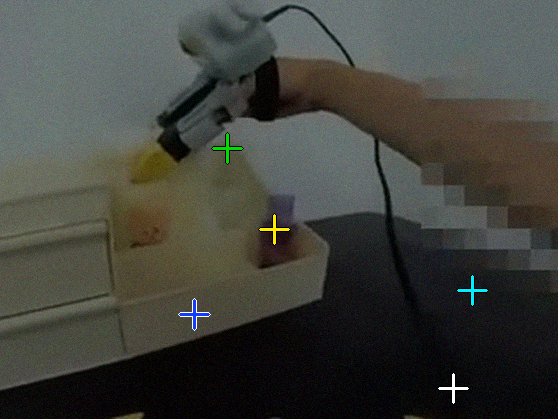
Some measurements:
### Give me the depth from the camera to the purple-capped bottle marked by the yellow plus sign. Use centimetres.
I'd say 36.2 cm.

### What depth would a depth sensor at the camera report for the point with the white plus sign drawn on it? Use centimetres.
The camera is 24.3 cm from the point with the white plus sign drawn on it.

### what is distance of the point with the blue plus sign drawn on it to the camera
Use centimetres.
I'd estimate 29.5 cm.

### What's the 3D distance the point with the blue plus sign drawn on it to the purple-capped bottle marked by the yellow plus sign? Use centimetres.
Roughly 11.6 cm.

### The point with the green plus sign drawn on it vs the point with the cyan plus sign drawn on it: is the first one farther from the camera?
Yes

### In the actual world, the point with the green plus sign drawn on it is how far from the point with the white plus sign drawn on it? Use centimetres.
roughly 39.4 cm

